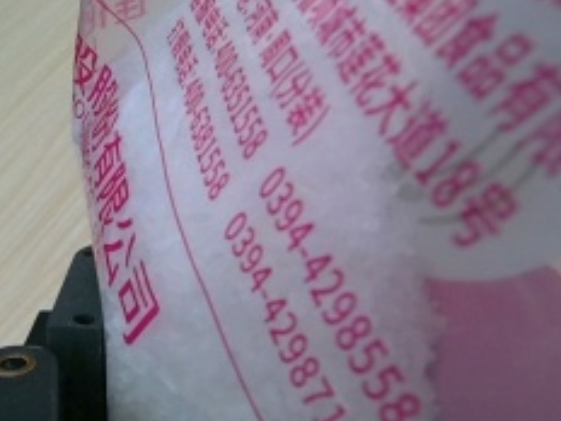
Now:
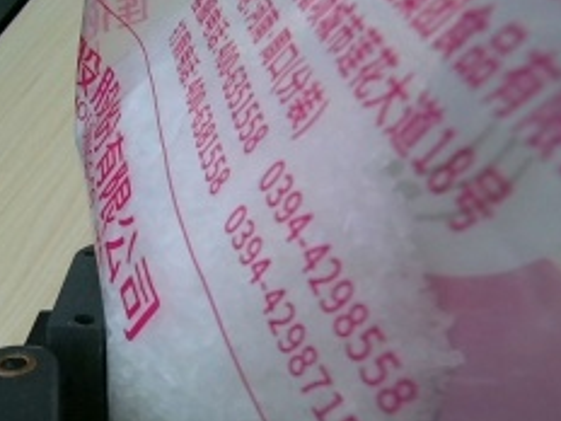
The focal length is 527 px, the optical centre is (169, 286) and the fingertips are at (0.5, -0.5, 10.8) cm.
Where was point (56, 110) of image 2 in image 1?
[15, 85]
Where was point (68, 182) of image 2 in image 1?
[25, 157]
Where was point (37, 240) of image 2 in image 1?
out of view
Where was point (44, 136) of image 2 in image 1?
[0, 110]
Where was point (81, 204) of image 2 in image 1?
[39, 181]
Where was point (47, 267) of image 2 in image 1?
out of view
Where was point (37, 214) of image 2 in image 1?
out of view
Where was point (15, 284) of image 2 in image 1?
out of view
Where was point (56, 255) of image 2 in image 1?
[8, 227]
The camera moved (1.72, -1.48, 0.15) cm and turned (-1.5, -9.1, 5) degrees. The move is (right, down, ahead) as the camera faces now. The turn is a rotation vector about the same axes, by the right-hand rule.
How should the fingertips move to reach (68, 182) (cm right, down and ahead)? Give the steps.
In image 1: (25, 157)
Lens distortion: small
Corrected for the turn = (25, 157) rotated by (1.5, 9.1, -5) degrees = (100, 156)
Shift in x = 100 − 68 = 32 px
Pixels from centre = 100 − 169 = -69 px
Depth = (focal length × move right − pixels from centre × move ahead) / shift = (527 × 1.72 − (-69) × 0.15) / 32 = (906.44 − (-10.35)) / 32 = 916.79 / 32 = 28.6 cm
Right of the camera = (x − centre x) × depth / focal length = (68 − 169) × 28.6 / 527 = -5.5 cm
Down from the camera = (y − centre y) × depth / focal length = (182 − 286) × 28.6 / 527 = -5.6 cm
From the fingertips = (right, down, depth) − fingertips = (-5.5, -5.6, 28.6) − (0.5, -0.5, 10.8) = (-6.0, -5.1, 17.8) cm
Between the fingers? no
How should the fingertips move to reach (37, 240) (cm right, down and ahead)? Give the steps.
In image 1: out of view, so can't triangulate
Depth by eye ≈ 28.3 cm
Right of the camera = (x − centre x) × depth / focal length = (37 − 169) × 28.3 / 527 = -7.1 cm
Down from the camera = (y − centre y) × depth / focal length = (240 − 286) × 28.3 / 527 = -2.5 cm
From the fingertips = (right, down, depth) − fingertips = (-7.1, -2.5, 28.3) − (0.5, -0.5, 10.8) = (-7.6, -2.0, 17.5) cm
Between the fingers? no
